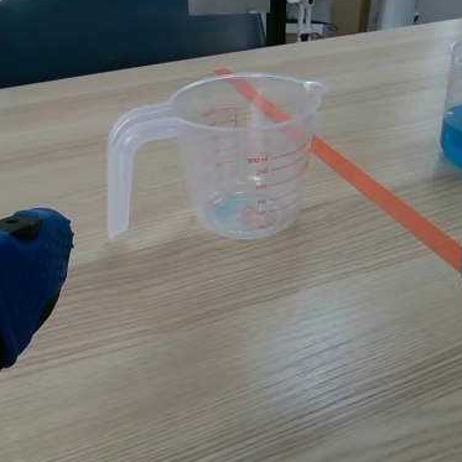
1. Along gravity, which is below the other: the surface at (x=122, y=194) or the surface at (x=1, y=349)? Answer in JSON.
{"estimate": "surface at (x=122, y=194)"}
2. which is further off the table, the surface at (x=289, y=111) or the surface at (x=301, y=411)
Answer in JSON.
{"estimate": "surface at (x=289, y=111)"}
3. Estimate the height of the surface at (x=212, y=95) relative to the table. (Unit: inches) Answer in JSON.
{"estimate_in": 3.2}
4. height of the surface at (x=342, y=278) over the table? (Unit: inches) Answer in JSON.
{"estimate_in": 0.0}
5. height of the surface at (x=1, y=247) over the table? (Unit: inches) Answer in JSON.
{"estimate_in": 5.4}
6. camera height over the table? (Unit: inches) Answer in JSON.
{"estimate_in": 7.4}
